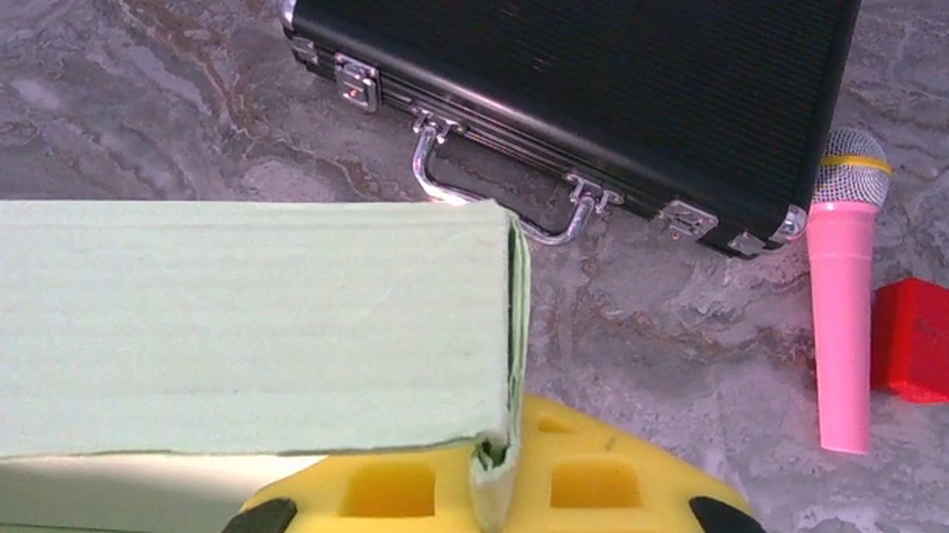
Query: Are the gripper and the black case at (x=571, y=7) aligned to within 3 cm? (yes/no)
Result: no
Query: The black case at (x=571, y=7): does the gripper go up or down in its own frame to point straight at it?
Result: up
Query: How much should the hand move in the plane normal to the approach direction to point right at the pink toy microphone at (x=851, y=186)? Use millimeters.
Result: right: 199, down: 60
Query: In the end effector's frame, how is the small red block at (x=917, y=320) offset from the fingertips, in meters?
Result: right: 0.230, down: 0.122, forward: 0.194
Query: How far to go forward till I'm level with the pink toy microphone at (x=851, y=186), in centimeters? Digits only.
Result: 23.1
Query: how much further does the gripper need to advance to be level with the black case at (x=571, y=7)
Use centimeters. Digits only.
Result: 27.5
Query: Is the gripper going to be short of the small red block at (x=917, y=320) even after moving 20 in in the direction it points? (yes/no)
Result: no
